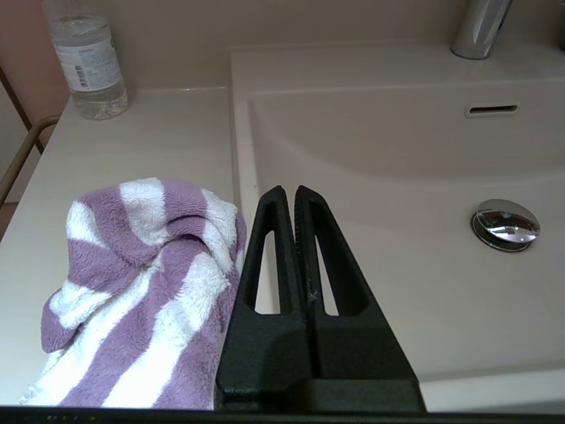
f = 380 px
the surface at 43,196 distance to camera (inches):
14.4
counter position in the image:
144,135
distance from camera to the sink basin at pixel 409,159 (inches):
18.4
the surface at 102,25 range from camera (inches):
16.0
